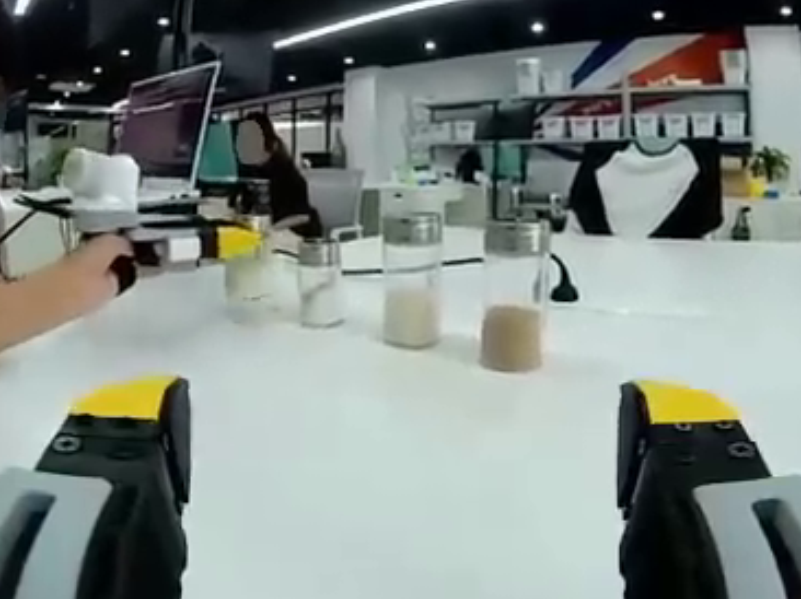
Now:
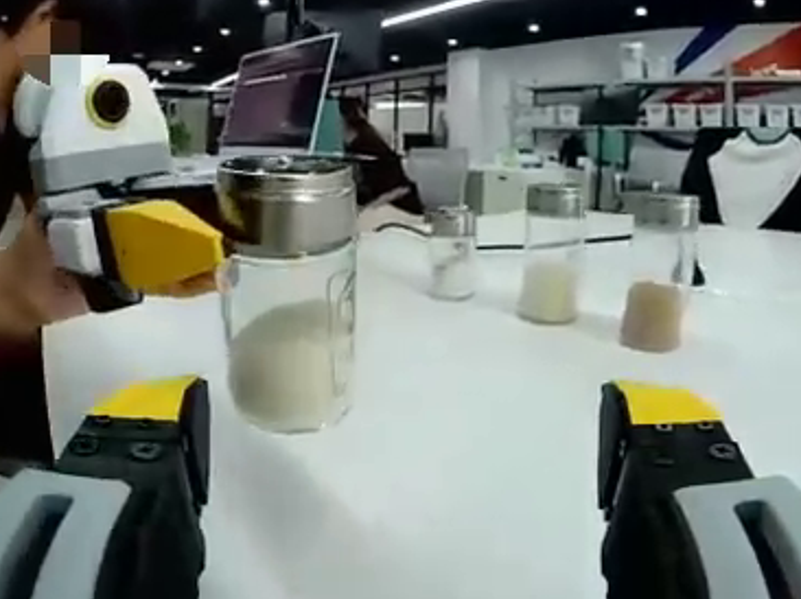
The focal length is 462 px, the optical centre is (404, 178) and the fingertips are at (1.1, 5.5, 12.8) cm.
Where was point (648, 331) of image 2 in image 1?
[509, 352]
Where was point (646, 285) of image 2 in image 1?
[501, 308]
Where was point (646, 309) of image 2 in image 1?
[504, 331]
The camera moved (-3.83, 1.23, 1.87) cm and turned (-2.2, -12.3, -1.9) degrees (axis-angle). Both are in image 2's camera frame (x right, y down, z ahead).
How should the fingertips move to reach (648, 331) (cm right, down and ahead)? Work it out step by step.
Same point in image 1: (509, 352)
Lens distortion: too large to triangulate
Depth ≈ 30.6 cm
Right of the camera ≈ 18.9 cm
Down from the camera ≈ 11.8 cm
From the fingertips = (right, down, depth) - fingertips = (18.9, 11.8, 30.6) - (1.1, 5.5, 12.8) = (17.8, 6.3, 17.8) cm
Would the fingertips close on that exact spot? no
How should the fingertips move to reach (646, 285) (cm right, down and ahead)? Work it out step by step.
Same point in image 1: (501, 308)
Lens distortion: too large to triangulate
Depth ≈ 31.1 cm
Right of the camera ≈ 18.5 cm
Down from the camera ≈ 8.2 cm
From the fingertips = (right, down, depth) - fingertips = (18.5, 8.2, 31.1) - (1.1, 5.5, 12.8) = (17.4, 2.7, 18.3) cm
Would the fingertips close on that exact spot? no
